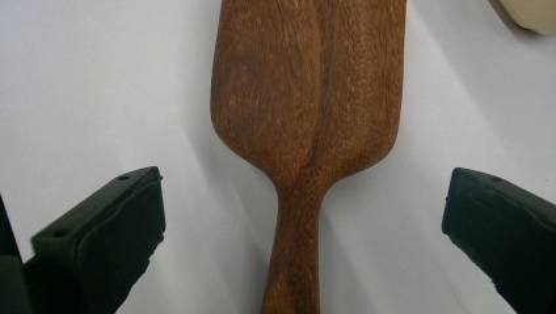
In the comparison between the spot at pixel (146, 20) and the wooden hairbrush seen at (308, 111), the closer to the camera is the wooden hairbrush seen at (308, 111).
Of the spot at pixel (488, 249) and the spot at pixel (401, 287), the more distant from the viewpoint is the spot at pixel (401, 287).
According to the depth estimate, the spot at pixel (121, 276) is 66 mm from the camera.
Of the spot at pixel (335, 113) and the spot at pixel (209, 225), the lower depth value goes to the spot at pixel (335, 113).
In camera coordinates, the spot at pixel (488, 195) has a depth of 73 mm.
